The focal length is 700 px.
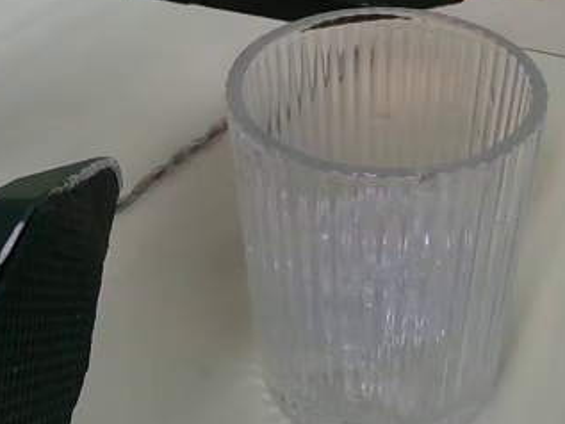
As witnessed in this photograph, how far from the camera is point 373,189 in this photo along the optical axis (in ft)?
0.429

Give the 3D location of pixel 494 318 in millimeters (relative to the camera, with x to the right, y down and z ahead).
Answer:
(49, 24, 163)

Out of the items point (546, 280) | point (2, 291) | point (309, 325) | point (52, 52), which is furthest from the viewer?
point (52, 52)

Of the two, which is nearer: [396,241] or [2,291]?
[2,291]

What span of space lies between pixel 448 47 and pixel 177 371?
117mm

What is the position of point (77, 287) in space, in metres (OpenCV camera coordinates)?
(-0.025, 0.009, 0.087)

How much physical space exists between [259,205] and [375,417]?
62 millimetres

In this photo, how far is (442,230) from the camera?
0.134 metres

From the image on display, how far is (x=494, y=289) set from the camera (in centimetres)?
15.4

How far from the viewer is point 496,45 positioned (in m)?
0.152

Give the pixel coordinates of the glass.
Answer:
(384, 227)

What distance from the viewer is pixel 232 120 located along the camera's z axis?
146 millimetres

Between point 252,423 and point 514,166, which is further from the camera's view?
point 252,423

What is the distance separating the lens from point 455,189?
0.128m

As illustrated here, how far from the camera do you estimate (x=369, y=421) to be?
0.178 meters

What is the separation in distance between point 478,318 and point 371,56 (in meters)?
0.065

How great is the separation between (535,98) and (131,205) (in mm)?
160

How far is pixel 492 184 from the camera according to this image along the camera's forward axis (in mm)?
130
